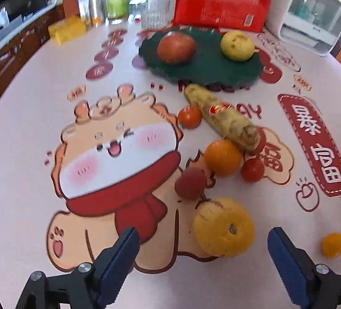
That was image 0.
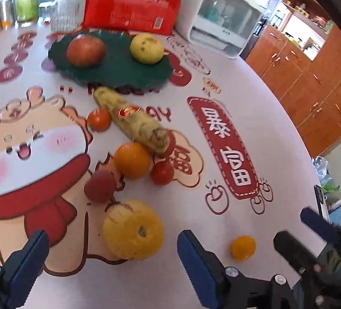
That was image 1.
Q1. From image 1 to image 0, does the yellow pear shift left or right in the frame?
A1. right

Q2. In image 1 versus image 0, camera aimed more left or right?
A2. right

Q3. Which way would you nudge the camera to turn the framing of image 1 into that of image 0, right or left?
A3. left

